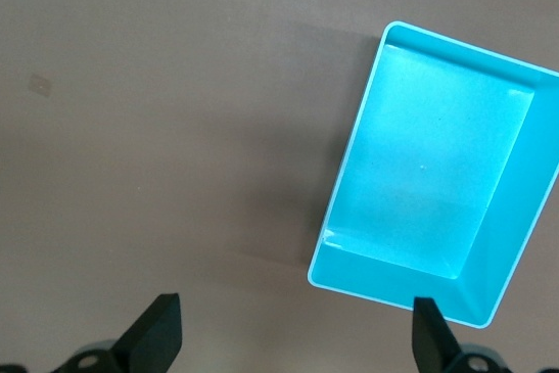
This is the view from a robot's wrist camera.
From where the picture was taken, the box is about 46.4 cm away.
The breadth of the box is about 25.2 cm.
